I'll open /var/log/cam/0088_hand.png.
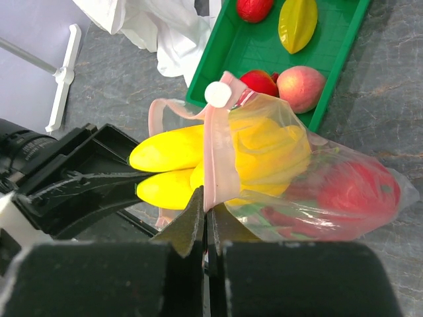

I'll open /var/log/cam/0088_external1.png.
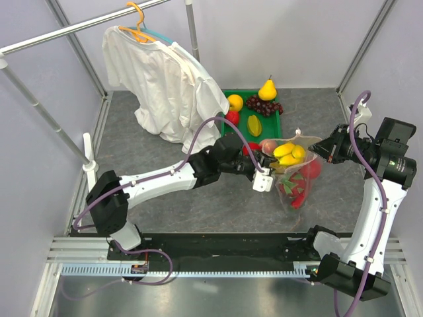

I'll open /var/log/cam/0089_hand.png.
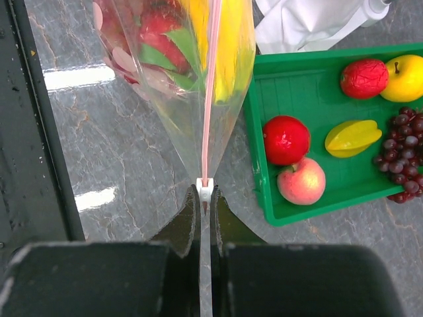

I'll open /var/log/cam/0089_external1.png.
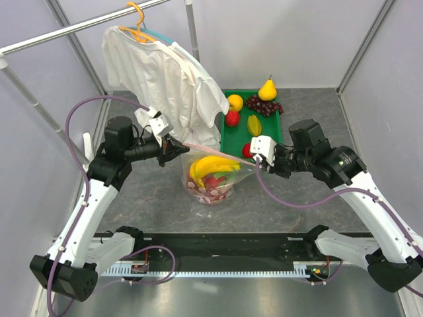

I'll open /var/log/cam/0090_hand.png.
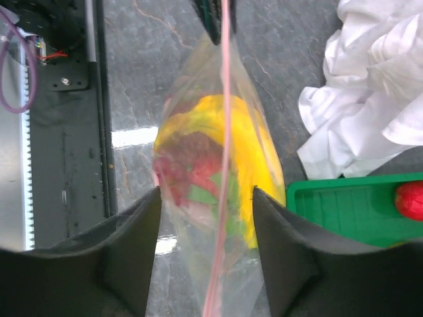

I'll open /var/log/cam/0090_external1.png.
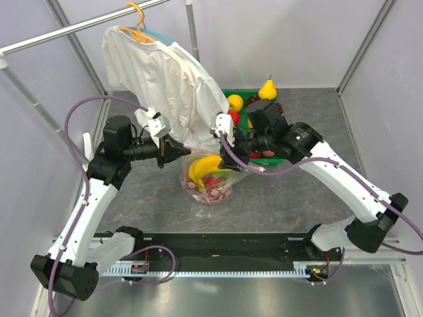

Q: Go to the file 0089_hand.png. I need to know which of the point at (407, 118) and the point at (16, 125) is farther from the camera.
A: The point at (407, 118)
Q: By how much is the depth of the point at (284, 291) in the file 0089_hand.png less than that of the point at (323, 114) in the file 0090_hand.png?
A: 41.0cm
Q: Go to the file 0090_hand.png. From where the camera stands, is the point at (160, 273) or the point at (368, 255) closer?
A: The point at (368, 255)
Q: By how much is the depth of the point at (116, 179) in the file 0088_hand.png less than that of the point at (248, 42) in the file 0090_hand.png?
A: 24.1cm
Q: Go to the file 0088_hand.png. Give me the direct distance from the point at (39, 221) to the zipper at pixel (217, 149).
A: About 17.6cm
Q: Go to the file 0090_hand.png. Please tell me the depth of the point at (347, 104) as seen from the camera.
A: About 42.6cm
